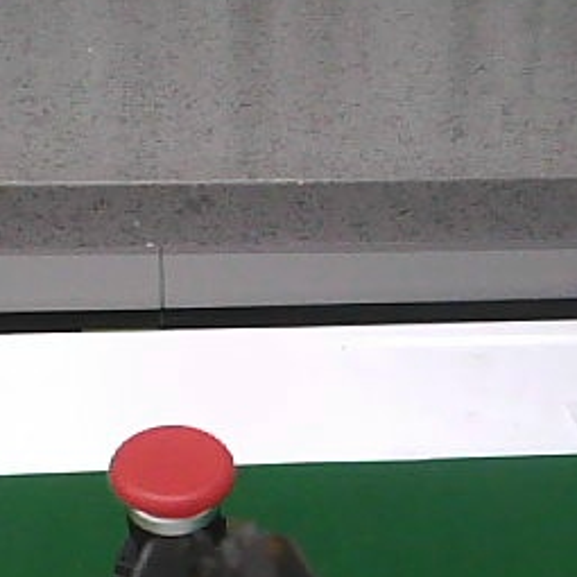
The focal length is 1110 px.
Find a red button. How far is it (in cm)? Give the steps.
Location: (173, 471)
Edge pixels: (109, 472), (234, 472)
Size in pixels = 234 − 109 = 125 px
True size ≈ 3.5 cm
Distance from the camera = focal length × true size ÷ size in pixels = 1110 × 3.5 ÷ 125 = 31.1 cm
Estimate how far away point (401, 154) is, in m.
0.610
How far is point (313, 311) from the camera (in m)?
0.647
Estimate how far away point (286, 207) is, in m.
0.593
